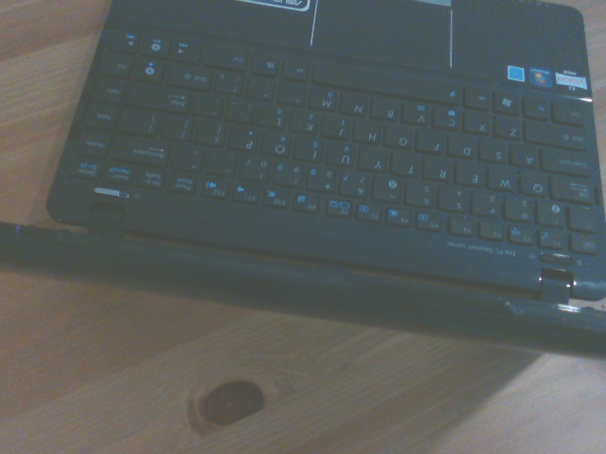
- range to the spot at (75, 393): 0.285 metres
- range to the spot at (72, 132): 0.315 metres
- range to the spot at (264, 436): 0.286 metres
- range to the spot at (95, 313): 0.299 metres
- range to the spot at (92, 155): 0.311 metres
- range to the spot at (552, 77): 0.357 metres
